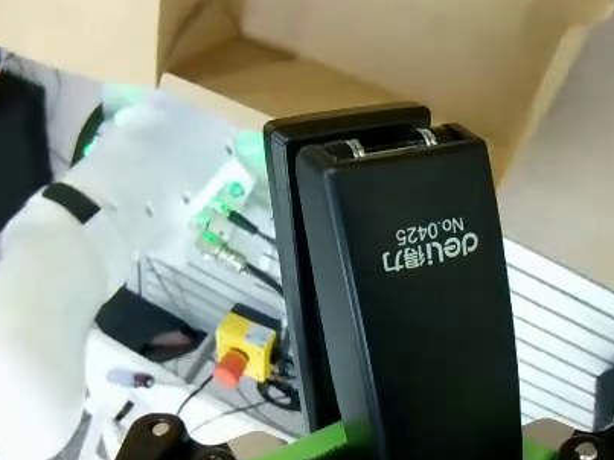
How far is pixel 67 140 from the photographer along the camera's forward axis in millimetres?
1980

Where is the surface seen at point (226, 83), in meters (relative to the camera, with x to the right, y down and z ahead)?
(-0.044, -0.078, 0.286)

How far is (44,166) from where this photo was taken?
2.113m

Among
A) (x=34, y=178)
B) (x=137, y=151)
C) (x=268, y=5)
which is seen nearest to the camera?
(x=268, y=5)

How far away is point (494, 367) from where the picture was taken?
9.6 cm

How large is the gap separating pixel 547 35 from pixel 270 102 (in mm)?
150

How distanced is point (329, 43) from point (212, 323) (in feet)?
1.877

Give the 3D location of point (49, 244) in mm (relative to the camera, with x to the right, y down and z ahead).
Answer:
(-207, 11, 413)

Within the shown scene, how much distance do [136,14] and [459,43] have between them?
0.563 feet

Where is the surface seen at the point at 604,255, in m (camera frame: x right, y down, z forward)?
(0.190, 0.016, 0.320)

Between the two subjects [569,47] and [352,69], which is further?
[352,69]

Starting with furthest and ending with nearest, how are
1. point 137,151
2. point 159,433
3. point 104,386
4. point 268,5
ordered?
1. point 104,386
2. point 137,151
3. point 268,5
4. point 159,433

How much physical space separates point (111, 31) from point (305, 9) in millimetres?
113

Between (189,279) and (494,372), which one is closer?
(494,372)

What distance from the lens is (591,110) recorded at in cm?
27.2

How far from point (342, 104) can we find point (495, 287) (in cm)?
22.2

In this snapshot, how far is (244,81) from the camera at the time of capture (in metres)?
0.292

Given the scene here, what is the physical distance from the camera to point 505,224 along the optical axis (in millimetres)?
341

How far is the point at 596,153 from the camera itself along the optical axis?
11.21 inches

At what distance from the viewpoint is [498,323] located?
9.6cm

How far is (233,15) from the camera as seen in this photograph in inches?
12.48

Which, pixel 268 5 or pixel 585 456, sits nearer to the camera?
pixel 585 456

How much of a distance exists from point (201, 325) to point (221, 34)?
58.3cm
